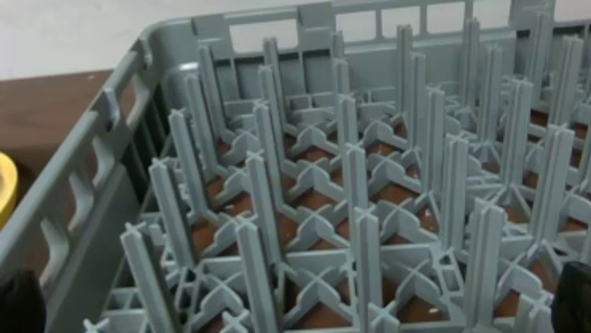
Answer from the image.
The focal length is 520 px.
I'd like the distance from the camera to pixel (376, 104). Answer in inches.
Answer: Somewhere near 18.4 in.
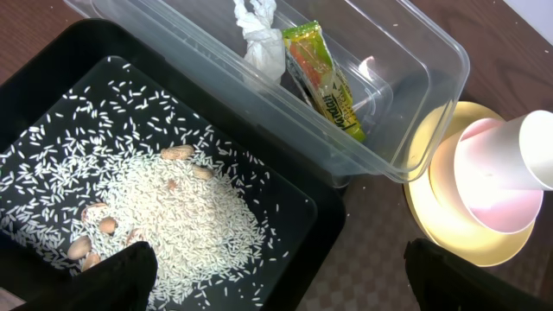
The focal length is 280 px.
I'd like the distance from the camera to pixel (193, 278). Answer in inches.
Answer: Somewhere near 9.4 in.
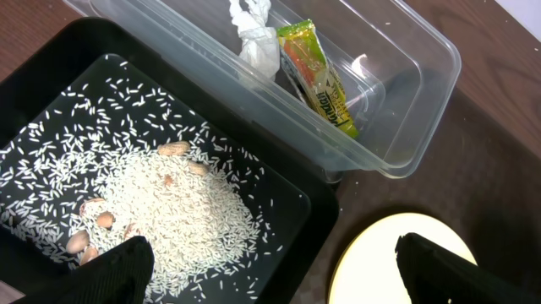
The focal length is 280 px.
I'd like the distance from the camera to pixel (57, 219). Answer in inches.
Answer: Somewhere near 8.6 in.
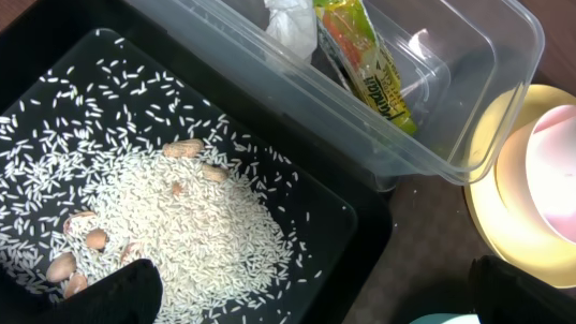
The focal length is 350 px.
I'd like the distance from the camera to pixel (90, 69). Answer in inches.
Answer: Somewhere near 9.8 in.
